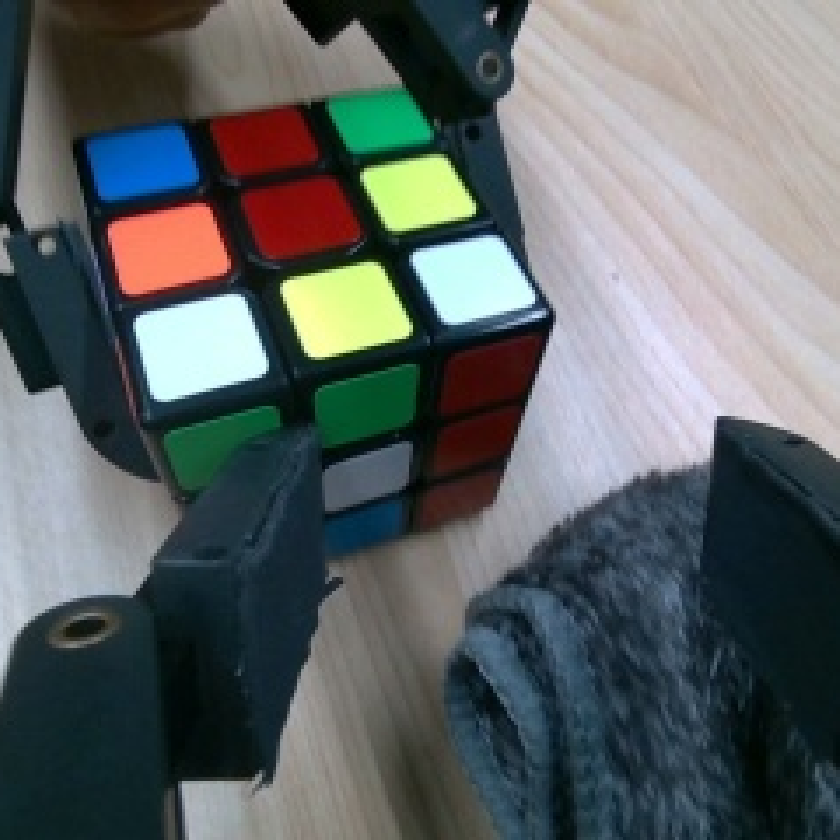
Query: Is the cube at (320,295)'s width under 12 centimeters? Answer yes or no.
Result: Yes
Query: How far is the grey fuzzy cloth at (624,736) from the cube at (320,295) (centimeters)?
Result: I'd say 7.3 centimeters.
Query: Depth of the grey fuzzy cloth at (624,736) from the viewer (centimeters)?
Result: Approximately 10.3 centimeters.
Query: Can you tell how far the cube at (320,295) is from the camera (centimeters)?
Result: Maybe 10.5 centimeters.
